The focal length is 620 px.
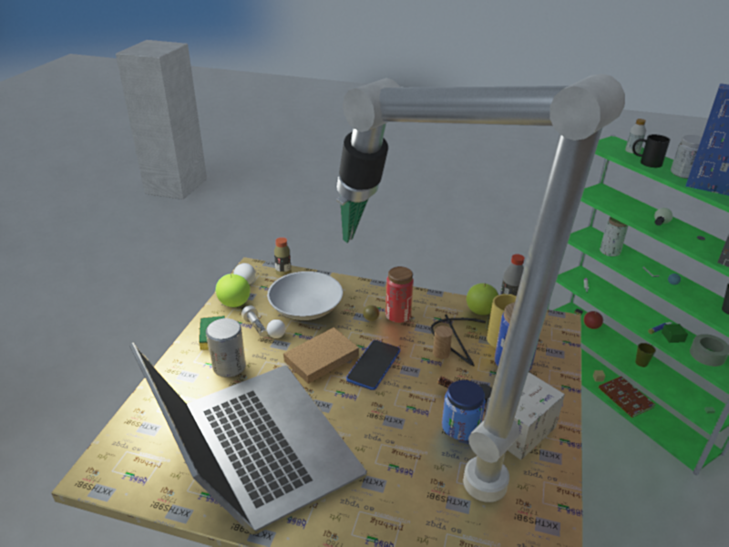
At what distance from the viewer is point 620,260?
2.28 meters

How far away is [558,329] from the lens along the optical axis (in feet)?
4.91

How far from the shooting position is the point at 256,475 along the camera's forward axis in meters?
1.12

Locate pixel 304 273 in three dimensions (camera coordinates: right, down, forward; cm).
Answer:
(-15.4, -0.1, 160.4)

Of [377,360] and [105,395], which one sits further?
[105,395]

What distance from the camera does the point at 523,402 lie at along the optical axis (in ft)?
3.84

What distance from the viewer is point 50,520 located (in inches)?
79.96

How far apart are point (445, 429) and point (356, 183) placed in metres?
0.55

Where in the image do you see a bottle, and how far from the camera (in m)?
(282,257), 1.635 m

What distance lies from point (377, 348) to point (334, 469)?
0.35 m

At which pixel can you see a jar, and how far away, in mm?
(463,408), 1163 mm

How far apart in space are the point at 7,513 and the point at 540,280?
79.59 inches

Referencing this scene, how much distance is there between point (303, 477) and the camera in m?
1.12

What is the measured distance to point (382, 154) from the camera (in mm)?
920

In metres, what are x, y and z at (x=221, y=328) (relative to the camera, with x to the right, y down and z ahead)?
(-0.301, 0.116, 1.313)

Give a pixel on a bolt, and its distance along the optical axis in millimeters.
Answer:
(252,317), 1475 millimeters

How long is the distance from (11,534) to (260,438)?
4.346 feet

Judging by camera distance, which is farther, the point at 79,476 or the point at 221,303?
the point at 221,303

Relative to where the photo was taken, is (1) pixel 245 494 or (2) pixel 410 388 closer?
(1) pixel 245 494

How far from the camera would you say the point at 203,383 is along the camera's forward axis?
1.33 m
